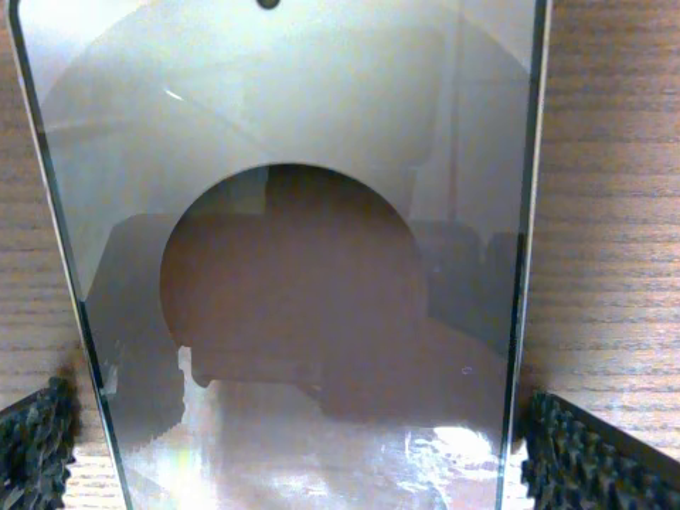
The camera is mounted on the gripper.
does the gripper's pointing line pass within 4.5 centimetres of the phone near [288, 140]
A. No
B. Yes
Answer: A
